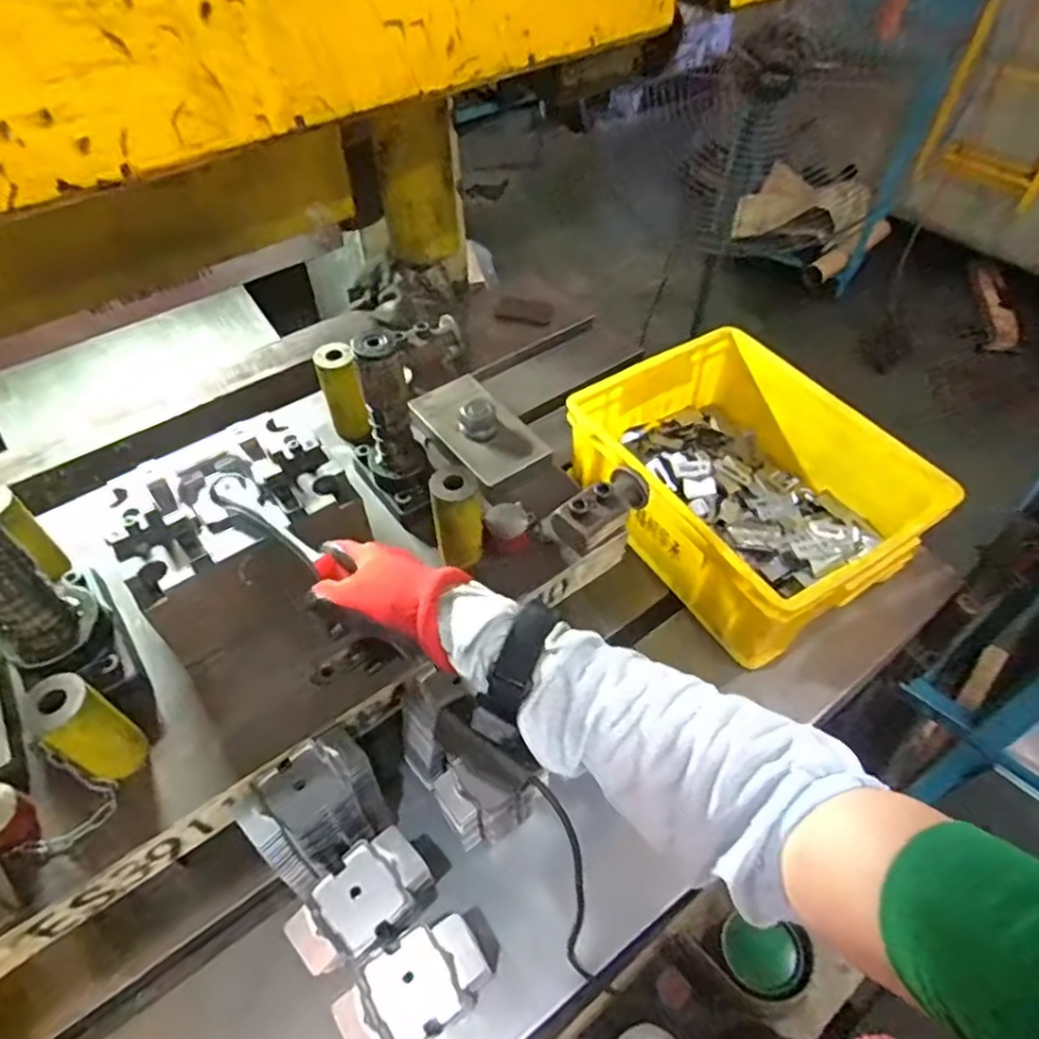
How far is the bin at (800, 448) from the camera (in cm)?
75.8
